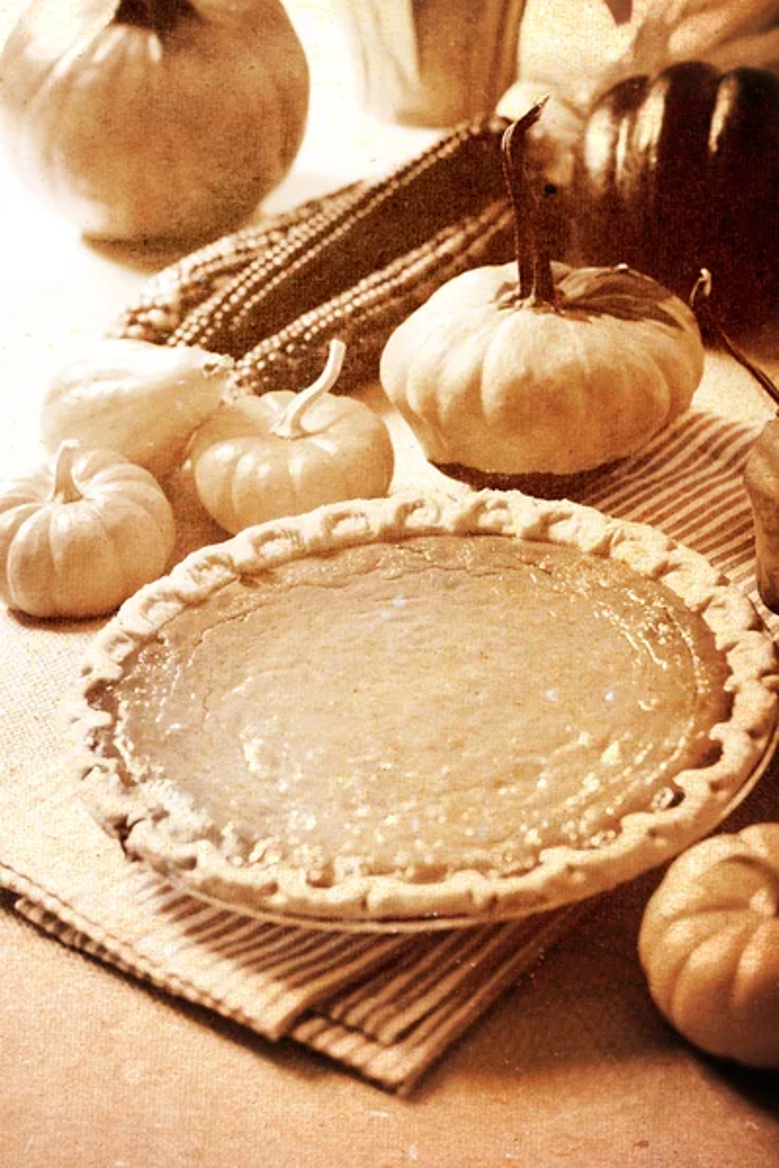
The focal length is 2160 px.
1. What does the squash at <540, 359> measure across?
142 millimeters
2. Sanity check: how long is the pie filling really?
198 millimeters
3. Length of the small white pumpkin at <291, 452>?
77 millimeters
